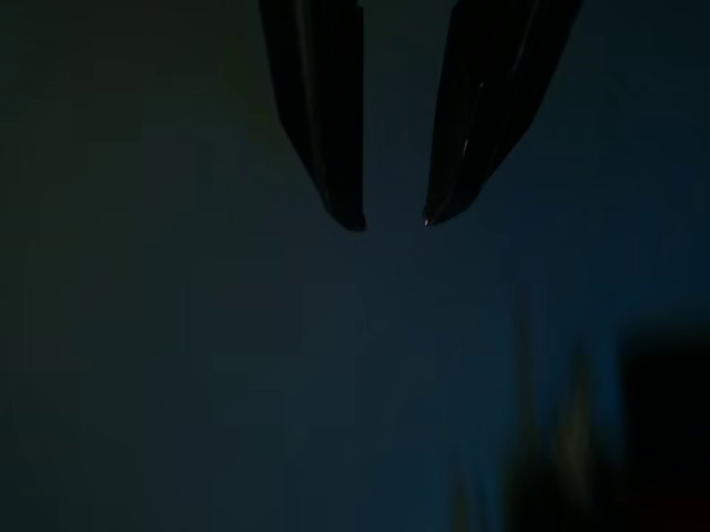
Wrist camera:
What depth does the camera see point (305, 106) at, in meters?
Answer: 0.069 meters
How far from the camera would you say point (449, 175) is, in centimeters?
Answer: 8.7 centimeters
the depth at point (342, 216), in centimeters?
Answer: 9.6 centimeters
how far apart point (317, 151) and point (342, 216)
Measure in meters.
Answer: 0.022 meters
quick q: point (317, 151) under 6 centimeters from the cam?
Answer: Nope
